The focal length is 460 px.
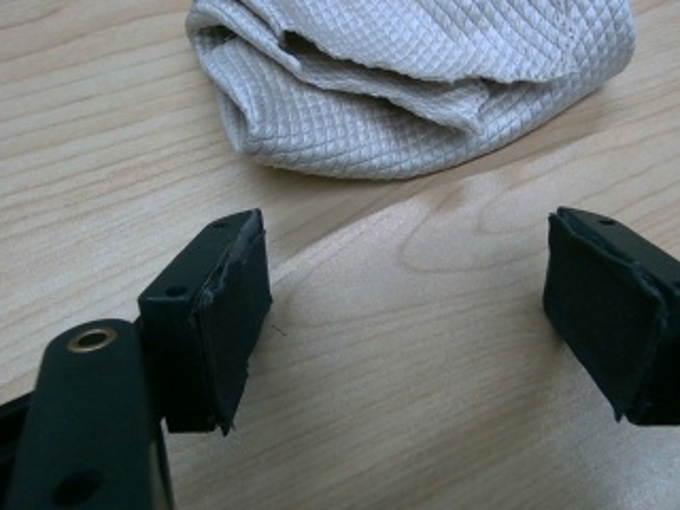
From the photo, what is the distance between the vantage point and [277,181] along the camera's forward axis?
121 millimetres

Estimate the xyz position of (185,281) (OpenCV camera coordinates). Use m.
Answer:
(-0.022, 0.004, 0.069)

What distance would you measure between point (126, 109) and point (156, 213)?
0.124 ft

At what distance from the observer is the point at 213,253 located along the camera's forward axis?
7.7 cm

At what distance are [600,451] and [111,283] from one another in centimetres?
11.2

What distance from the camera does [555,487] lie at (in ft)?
0.28

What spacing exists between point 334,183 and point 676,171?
3.56 inches

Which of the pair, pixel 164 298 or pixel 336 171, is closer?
pixel 164 298

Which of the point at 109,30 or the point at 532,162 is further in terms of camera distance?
the point at 109,30

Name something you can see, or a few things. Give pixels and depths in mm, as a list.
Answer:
- cloth (406, 86): 108 mm

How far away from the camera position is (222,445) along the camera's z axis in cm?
9.4

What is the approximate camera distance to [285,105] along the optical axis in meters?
0.11

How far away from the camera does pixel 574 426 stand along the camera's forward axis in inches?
3.52

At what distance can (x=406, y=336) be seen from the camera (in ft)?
0.33

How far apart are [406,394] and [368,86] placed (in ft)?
0.23

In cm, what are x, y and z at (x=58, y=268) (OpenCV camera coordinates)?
(-6.6, 0.3, 11.4)

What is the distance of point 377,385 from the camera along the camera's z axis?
9.6cm
